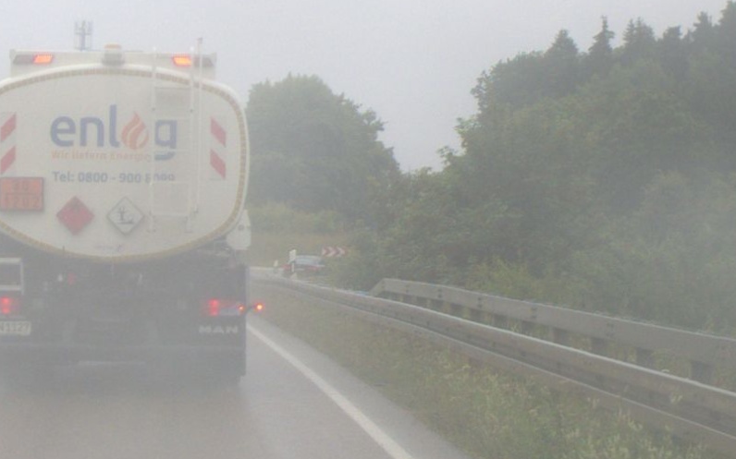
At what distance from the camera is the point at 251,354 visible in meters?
27.3

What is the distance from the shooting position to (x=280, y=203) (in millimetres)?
27501

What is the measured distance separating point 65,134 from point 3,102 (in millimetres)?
602

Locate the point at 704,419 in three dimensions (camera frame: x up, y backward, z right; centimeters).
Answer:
(-89, -1502, 158)

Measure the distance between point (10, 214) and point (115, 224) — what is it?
0.90m

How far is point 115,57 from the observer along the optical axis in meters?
27.2

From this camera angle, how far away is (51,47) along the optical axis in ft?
89.5

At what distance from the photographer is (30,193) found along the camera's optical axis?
27.4 m

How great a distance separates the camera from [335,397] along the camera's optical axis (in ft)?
89.9

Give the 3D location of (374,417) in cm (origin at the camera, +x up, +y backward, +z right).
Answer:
(-162, -2736, 5)

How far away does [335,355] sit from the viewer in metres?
27.4

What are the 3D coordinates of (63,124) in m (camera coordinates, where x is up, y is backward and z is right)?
(0.90, -27.28, -2.63)

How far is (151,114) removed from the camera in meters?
27.3

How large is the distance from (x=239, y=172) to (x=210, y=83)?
32.0 inches

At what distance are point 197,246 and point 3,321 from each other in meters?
1.83

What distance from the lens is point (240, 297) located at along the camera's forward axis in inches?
1060

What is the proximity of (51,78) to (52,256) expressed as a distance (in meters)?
1.55

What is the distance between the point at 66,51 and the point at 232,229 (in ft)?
6.91
